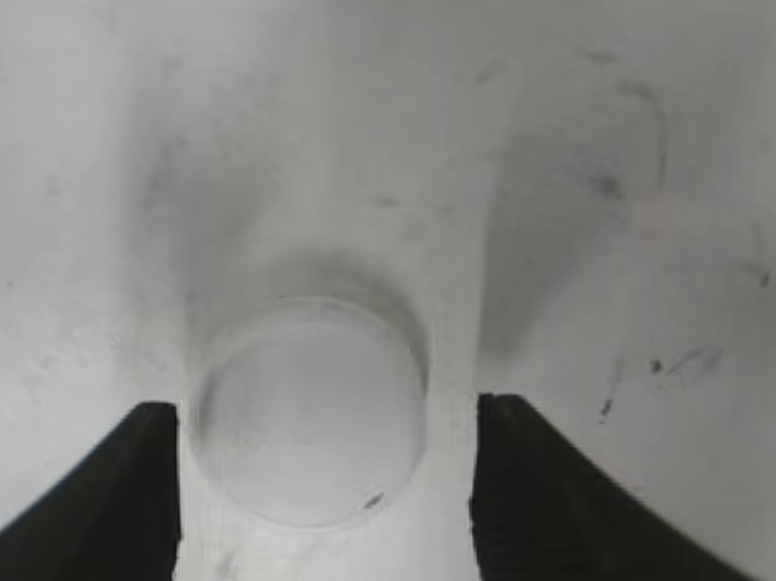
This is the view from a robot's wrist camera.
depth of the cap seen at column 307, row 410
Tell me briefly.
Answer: 0.128 m.
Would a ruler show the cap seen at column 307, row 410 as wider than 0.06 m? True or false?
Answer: false
